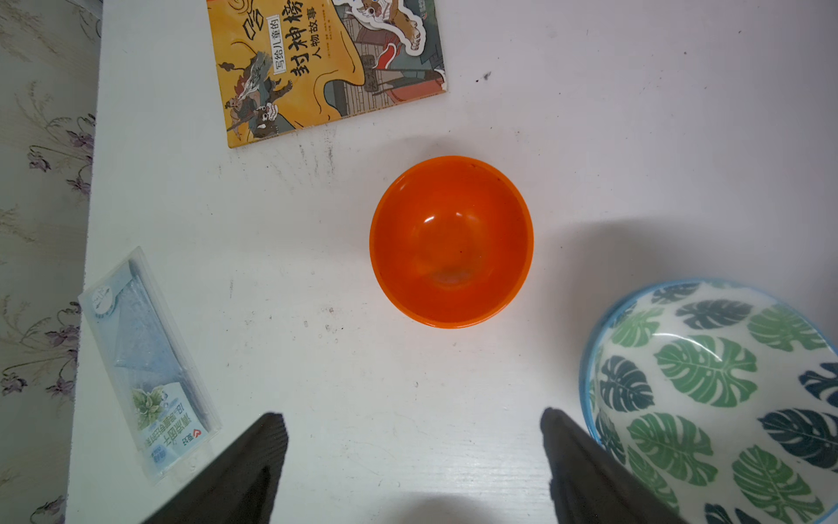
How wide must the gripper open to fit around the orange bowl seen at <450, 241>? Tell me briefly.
Somewhere near 0.110 m.
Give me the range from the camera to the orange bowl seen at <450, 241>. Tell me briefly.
Somewhere near 0.247 m.
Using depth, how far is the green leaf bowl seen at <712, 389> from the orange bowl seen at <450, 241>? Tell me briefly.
roughly 0.196 m
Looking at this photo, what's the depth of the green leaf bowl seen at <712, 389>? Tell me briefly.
Somewhere near 0.190 m.
